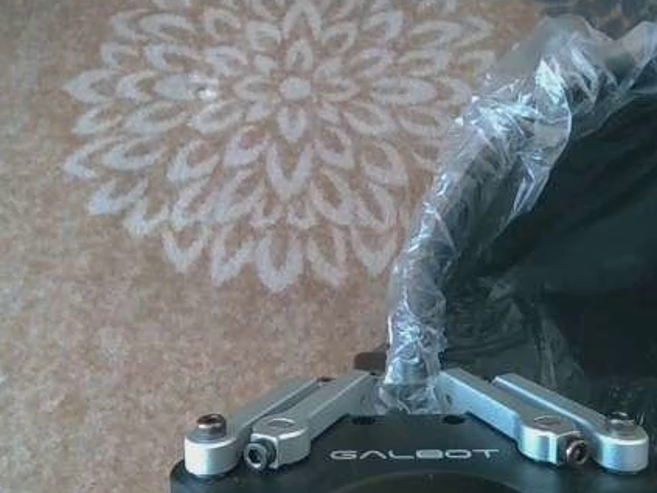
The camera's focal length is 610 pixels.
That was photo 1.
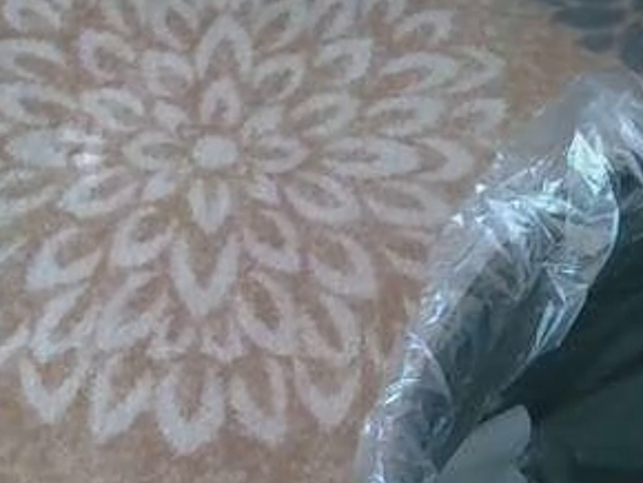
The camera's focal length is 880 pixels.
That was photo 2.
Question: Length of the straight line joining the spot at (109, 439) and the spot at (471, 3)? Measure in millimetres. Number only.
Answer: 444

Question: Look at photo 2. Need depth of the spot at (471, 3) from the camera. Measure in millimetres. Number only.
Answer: 718

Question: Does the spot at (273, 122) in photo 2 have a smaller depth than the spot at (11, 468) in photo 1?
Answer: no

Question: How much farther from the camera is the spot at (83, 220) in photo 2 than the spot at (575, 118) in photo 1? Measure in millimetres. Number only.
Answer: 411

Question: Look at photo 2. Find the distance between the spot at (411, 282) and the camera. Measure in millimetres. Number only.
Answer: 567

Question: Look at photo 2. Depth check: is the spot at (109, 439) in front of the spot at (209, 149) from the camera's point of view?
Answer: yes

